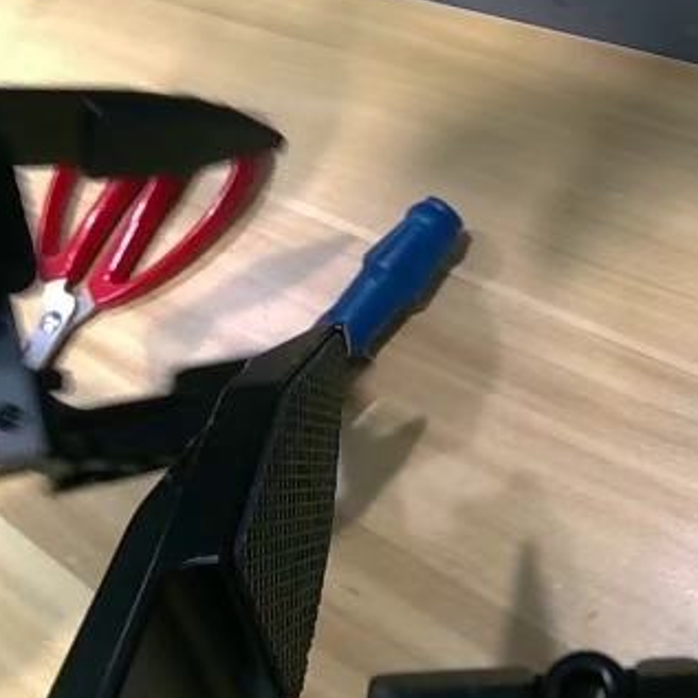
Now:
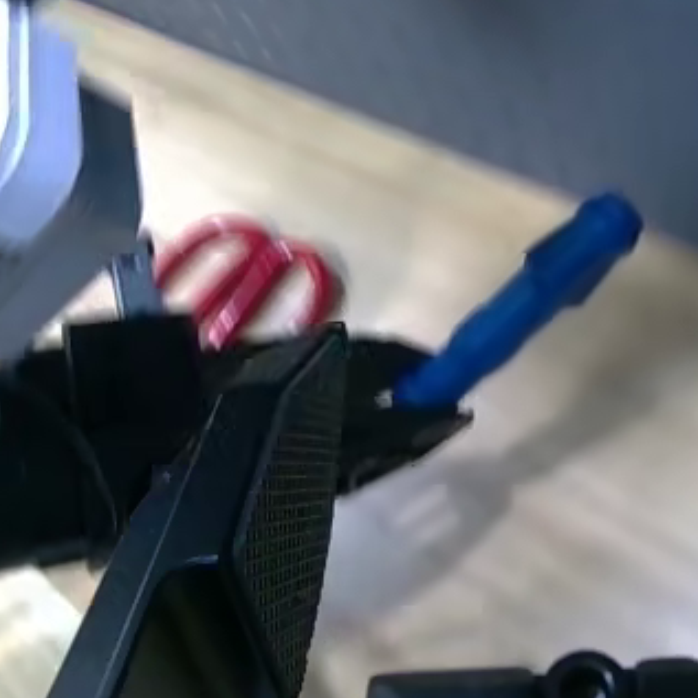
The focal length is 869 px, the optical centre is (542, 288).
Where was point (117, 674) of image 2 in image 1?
on the gripper
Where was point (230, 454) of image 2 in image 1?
on the gripper
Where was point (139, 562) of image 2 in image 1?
on the gripper
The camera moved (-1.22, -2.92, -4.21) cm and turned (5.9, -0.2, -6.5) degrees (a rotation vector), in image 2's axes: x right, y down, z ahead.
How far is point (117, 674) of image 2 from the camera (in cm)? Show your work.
Same point in image 1: it moves with the camera, so can't triangulate
Estimated depth ≈ 6.9 cm
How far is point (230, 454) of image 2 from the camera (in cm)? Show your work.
Same point in image 1: it moves with the camera, so can't triangulate
Estimated depth ≈ 9.2 cm
